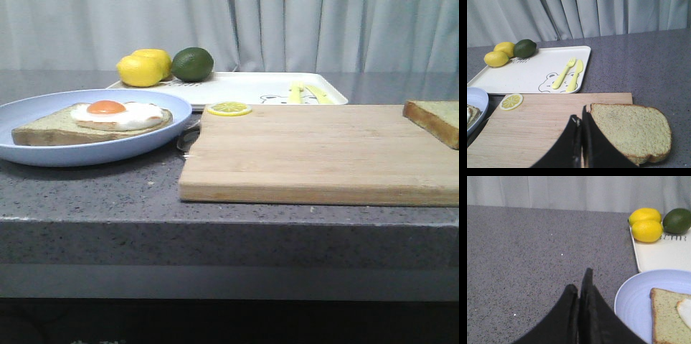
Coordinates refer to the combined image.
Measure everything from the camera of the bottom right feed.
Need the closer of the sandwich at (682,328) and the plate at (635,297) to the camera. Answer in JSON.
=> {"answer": "sandwich"}
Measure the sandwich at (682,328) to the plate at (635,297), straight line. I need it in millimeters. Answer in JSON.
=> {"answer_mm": 92}
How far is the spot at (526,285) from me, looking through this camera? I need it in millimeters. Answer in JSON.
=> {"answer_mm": 434}
